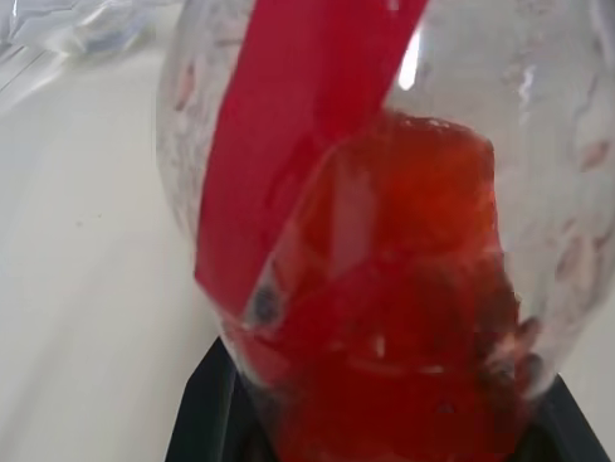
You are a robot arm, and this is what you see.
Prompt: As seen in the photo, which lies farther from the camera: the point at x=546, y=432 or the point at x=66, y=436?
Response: point at x=66, y=436

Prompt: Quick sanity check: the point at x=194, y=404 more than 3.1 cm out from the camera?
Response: yes

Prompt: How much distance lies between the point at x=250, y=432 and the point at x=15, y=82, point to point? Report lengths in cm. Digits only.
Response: 31.6

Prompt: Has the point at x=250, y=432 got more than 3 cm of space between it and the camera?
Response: yes

